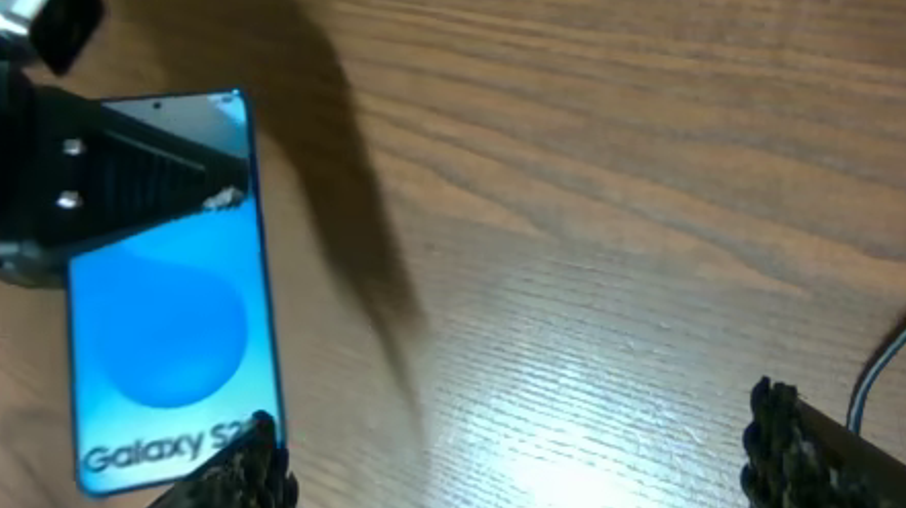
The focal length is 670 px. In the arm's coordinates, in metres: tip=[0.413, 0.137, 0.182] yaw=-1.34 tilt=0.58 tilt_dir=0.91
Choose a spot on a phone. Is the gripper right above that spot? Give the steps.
Phone: pixel (171, 326)
Spot straight below the gripper: (676, 314)
Offset right in the picture ≈ -0.179 m
Offset up in the picture ≈ -0.004 m
Picture right, in the arm's axes = (cos(yaw), sin(yaw)) = (cos(-1.34), sin(-1.34)) = (0.229, -0.973)
Picture up, in the arm's axes = (-sin(yaw), cos(yaw)) = (0.973, 0.229)
Move = offset right × picture right + offset up × picture up = -0.179 × (0.229, -0.973) + (-0.004) × (0.973, 0.229) = (-0.045, 0.173) m
Target = tip + move = (0.413, 0.137) + (-0.045, 0.173) = (0.368, 0.310) m
Distance to move = √((-0.045)² + 0.173²) = 0.179 m
Lined up (within 0.02 m)? 0.179 ≥ 0.02, so no
